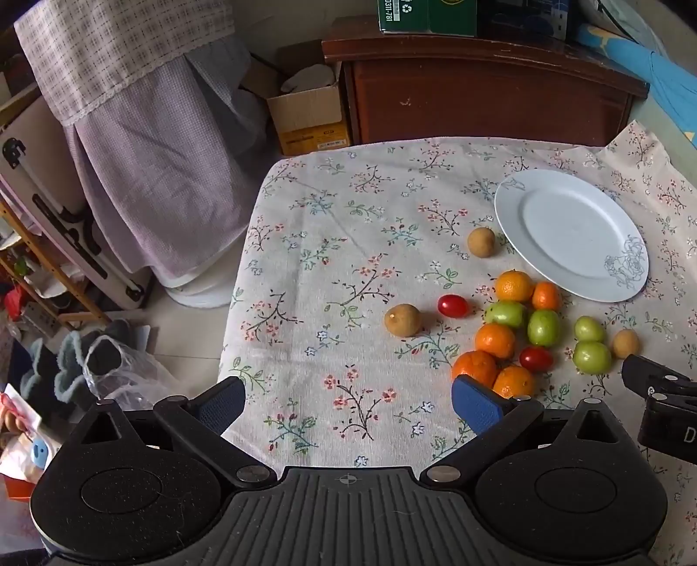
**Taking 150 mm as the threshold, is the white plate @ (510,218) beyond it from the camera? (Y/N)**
Y

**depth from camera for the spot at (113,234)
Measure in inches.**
Depth: 20.3 in.

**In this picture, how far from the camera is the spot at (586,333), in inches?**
Maybe 8.7 in.

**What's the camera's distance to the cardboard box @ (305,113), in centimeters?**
Around 49.2 cm.

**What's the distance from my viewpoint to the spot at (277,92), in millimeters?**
Close to 588 mm.

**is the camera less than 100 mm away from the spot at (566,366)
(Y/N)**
N

